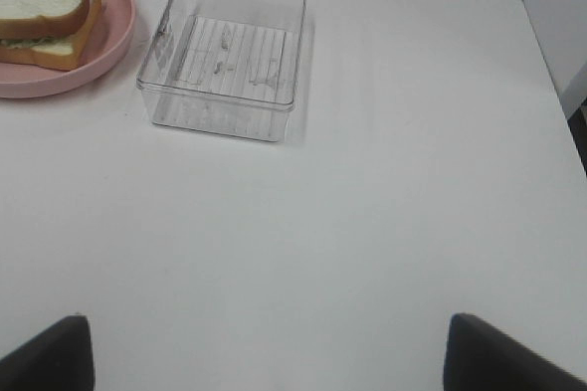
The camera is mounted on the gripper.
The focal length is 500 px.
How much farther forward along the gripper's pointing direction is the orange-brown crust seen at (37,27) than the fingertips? Around 0.38 m
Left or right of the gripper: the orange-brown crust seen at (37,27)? Left
